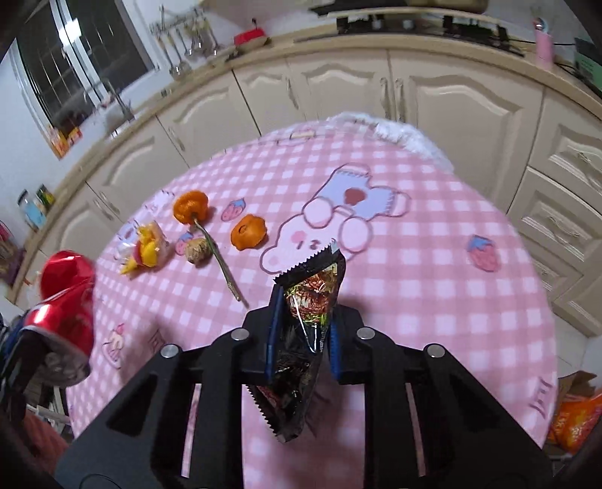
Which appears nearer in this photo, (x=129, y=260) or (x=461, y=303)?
(x=461, y=303)

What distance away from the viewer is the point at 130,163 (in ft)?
2.575

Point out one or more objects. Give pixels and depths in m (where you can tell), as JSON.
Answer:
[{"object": "orange bag", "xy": [575, 418]}, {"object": "black snack wrapper", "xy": [307, 327], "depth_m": 0.092}, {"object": "can", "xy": [63, 312]}, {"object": "thin stick", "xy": [222, 263], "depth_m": 0.192}]

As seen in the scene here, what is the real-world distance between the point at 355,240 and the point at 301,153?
0.143 meters

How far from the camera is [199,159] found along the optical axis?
103.0 cm

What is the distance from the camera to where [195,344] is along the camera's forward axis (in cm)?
15.2

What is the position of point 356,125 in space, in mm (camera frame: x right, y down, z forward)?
(84, -166, 327)

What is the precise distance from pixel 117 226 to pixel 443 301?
1.204m

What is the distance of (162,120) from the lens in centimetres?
81.0

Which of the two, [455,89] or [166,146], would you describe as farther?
[166,146]

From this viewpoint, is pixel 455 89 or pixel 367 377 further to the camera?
pixel 455 89

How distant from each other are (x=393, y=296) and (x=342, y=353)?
0.258ft

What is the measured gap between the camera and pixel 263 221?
210 mm

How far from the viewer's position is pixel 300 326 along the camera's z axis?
0.093 m

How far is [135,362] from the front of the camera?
151mm

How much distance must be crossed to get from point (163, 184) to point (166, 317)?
3.244ft

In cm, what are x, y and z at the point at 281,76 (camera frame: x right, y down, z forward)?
(-8.4, -61.1, 76.1)

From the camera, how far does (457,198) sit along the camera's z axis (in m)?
0.165
